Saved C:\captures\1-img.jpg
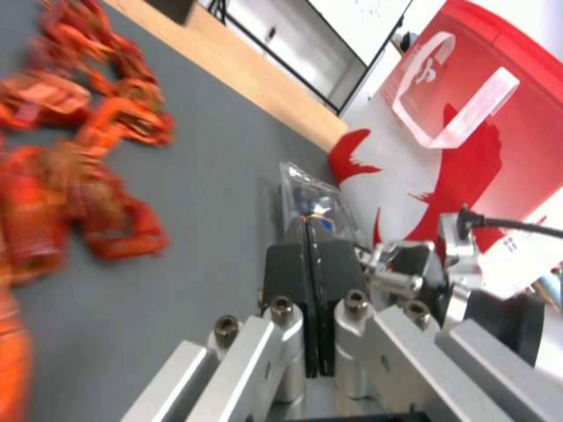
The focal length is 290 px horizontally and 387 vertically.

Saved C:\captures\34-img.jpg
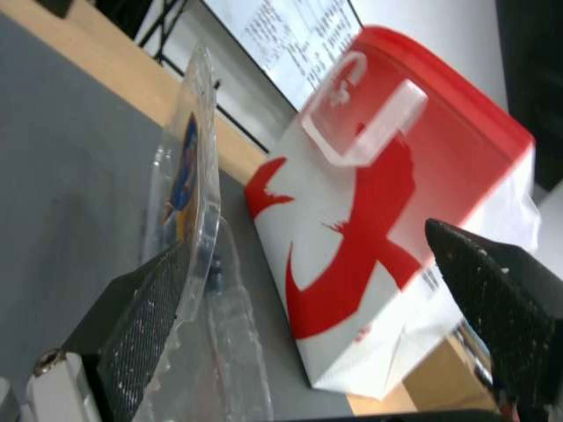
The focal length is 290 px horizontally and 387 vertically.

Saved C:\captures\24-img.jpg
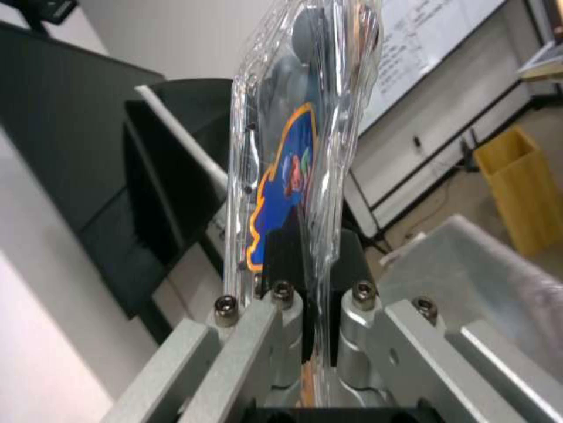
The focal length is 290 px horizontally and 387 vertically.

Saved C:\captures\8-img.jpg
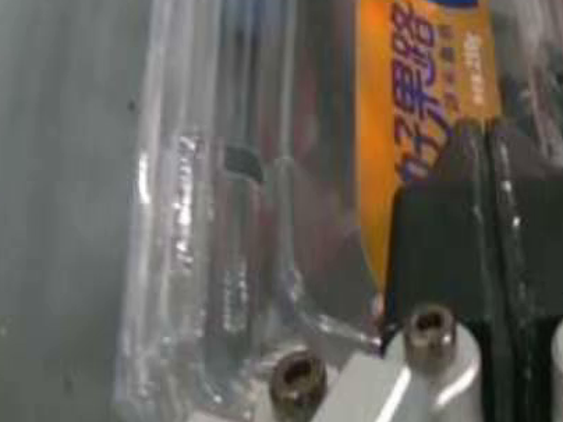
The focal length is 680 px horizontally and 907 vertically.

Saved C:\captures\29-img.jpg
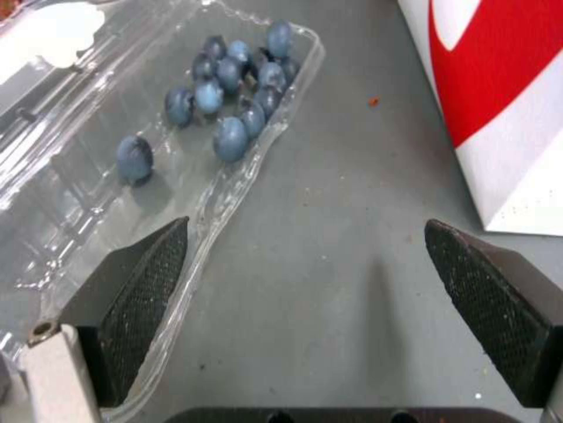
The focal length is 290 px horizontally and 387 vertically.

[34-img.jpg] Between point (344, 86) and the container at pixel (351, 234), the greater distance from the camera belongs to point (344, 86).
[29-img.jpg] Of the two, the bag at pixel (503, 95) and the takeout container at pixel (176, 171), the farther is the takeout container.
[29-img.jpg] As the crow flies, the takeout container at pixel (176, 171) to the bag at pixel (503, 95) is 177 millimeters.
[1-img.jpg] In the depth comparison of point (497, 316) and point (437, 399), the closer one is point (437, 399).
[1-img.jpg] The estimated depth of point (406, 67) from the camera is 460 millimeters.
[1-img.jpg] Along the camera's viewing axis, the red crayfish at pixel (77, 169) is 181 millimeters out.
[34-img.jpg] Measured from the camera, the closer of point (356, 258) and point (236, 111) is point (356, 258).
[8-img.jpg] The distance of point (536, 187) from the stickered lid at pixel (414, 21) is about 50 millimeters.
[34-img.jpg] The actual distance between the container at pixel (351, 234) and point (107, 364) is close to 284 millimeters.
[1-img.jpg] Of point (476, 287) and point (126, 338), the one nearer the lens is point (126, 338).
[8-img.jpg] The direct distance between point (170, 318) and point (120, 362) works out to 11 millimeters.
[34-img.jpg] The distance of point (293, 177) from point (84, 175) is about 247 millimeters.
